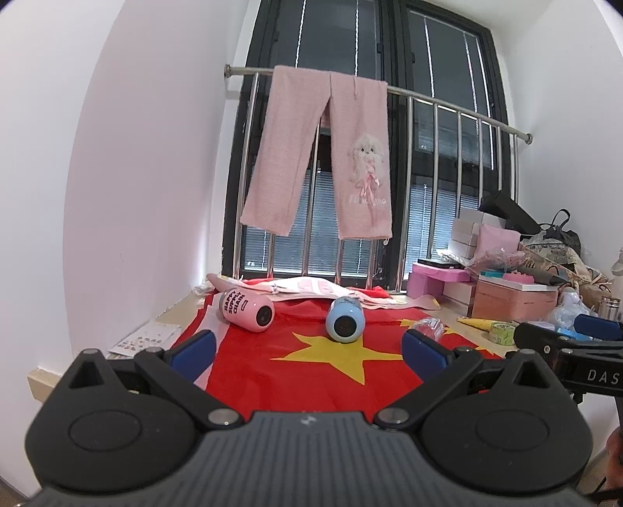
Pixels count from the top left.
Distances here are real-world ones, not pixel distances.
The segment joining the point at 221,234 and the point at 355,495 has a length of 1.20 meters.
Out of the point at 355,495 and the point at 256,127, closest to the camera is the point at 355,495.
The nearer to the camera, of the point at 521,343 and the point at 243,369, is the point at 521,343.
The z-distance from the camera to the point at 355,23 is 1.16 meters.
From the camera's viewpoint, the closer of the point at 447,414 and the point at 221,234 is the point at 447,414.
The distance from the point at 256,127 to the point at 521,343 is 1.16 meters.
